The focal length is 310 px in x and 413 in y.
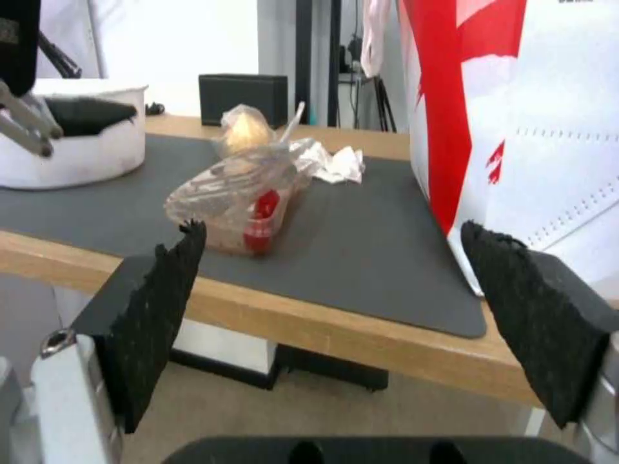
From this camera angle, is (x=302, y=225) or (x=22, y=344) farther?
(x=22, y=344)

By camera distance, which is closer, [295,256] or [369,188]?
[295,256]

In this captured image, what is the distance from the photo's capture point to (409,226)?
1.143 ft

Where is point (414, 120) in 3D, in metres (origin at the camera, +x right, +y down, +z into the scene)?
(0.108, -0.085, 0.318)

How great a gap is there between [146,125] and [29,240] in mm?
553

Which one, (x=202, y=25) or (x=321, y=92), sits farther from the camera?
(x=321, y=92)

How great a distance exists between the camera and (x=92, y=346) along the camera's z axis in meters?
0.07

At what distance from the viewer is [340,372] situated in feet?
4.00

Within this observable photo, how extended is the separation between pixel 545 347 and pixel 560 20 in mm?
186

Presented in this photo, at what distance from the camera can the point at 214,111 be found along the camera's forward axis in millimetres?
807

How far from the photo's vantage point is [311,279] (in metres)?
0.27

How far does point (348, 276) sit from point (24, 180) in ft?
1.33

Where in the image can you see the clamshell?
(238,197)

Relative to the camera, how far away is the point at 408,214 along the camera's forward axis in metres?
0.37

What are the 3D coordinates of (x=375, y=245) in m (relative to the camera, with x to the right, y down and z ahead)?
(0.066, 0.011, 0.312)

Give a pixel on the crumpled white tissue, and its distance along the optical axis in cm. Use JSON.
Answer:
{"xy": [329, 162], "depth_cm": 46.9}

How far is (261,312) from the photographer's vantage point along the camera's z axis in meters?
0.24

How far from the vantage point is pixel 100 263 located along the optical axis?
27.5 cm

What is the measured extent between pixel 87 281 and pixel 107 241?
3.5 centimetres
